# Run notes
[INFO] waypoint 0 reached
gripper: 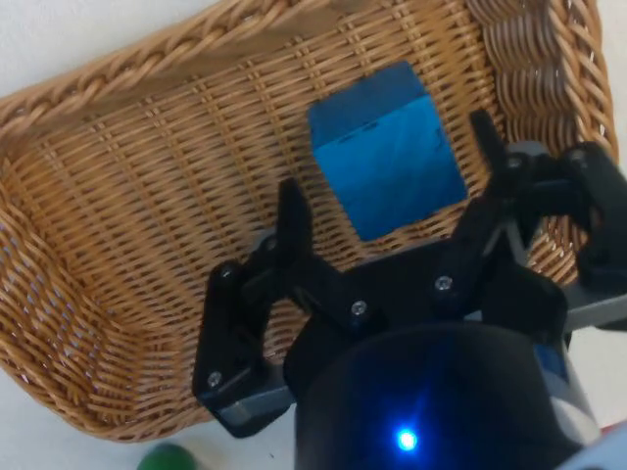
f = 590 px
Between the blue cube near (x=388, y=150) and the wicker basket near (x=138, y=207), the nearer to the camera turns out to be the blue cube.
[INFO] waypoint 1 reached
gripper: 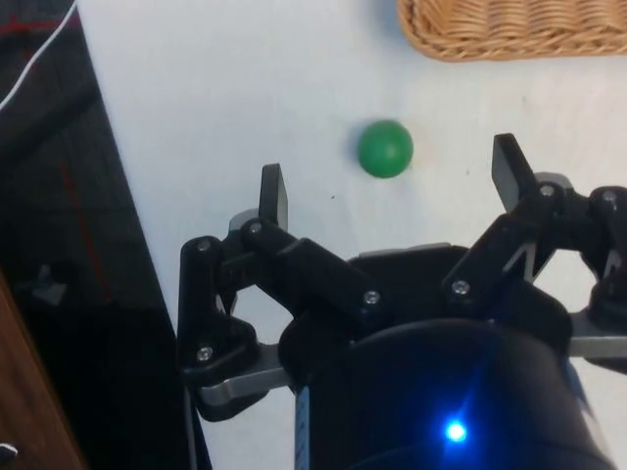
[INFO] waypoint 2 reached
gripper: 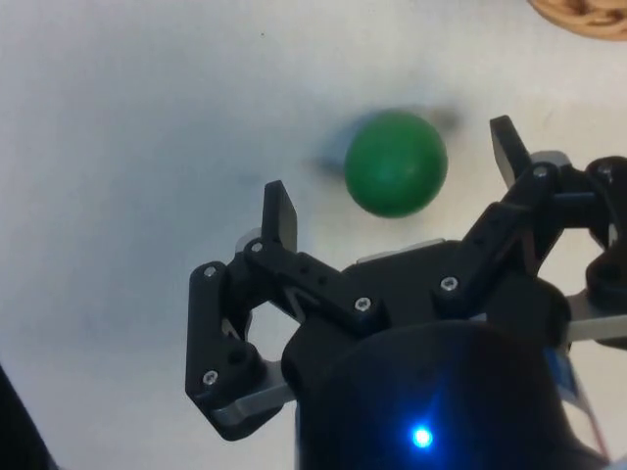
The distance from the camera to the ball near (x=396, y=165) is 233 mm.
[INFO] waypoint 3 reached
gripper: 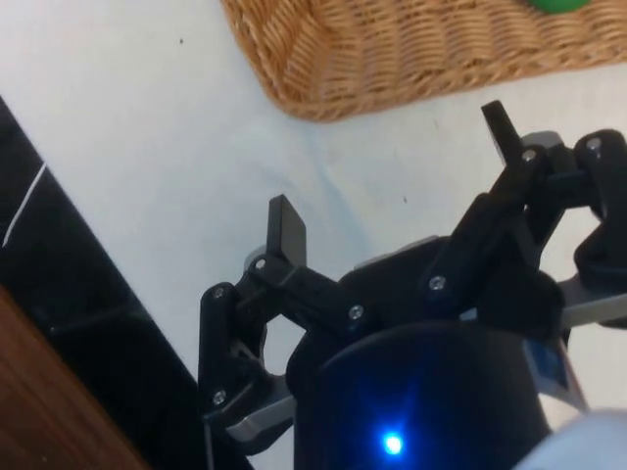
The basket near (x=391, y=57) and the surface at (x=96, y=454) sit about 762 mm from each other.
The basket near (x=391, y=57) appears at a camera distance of 367 mm.
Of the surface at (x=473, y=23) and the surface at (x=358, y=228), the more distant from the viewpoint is the surface at (x=358, y=228).
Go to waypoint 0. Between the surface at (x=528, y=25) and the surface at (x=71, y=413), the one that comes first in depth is the surface at (x=528, y=25).
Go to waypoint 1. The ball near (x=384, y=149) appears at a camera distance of 436 mm.
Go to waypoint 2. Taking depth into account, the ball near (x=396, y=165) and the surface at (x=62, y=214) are 168 mm apart.
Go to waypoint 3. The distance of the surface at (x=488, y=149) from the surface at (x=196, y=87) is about 217 mm.
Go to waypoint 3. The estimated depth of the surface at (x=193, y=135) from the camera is 466 mm.
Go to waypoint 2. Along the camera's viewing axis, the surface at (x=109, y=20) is 228 mm out.
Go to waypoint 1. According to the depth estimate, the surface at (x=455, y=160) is 473 mm from the camera.
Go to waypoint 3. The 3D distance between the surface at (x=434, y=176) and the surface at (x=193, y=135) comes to 189 mm.
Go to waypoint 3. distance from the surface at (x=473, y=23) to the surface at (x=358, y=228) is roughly 191 mm
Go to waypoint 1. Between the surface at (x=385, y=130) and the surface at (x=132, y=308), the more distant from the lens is the surface at (x=132, y=308).
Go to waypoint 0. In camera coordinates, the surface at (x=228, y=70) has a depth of 274 mm.
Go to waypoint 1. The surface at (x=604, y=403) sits 599 mm from the camera.
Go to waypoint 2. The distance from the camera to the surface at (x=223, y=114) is 257 mm.
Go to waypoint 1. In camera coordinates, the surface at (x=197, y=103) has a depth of 475 mm.
